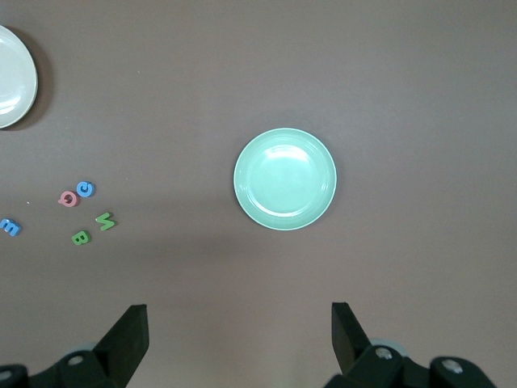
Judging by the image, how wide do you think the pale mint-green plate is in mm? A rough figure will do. 197
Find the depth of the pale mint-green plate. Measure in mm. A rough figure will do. 623
